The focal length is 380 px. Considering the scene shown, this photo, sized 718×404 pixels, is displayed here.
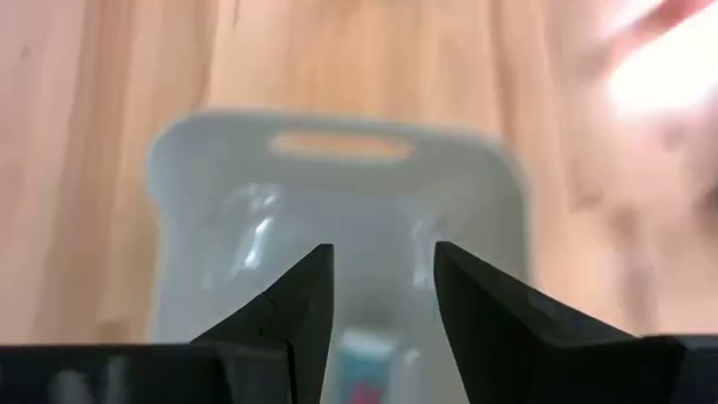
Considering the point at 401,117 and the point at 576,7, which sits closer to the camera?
the point at 401,117

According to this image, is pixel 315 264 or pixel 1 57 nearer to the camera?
pixel 315 264

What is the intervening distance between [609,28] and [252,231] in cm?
28.3

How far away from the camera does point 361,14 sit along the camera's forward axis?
0.240 m

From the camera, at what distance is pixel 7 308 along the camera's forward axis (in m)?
0.176

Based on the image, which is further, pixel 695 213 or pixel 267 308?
pixel 695 213

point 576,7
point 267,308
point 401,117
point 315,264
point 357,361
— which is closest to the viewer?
point 267,308

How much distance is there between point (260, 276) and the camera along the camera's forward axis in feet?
0.638

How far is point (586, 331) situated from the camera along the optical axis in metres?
0.061

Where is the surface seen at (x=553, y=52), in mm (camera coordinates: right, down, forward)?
(133, -102, 257)

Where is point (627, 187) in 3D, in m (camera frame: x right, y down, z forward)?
(0.172, -0.009, 0.243)

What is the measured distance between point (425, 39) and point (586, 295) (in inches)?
7.26

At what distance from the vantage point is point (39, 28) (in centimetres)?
20.6

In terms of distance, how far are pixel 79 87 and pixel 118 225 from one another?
0.081 meters

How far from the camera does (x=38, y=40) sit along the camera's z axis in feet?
0.671

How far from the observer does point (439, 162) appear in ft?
0.549

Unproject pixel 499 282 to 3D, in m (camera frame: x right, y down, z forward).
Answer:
(0.030, 0.017, 0.080)

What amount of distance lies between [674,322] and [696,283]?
0.031 m

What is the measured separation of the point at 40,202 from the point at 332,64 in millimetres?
170

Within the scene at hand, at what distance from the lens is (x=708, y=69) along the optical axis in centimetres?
27.5

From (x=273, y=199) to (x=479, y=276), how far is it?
14.2 cm

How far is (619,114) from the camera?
25.4cm

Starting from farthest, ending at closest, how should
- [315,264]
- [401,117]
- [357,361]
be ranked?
[401,117]
[357,361]
[315,264]
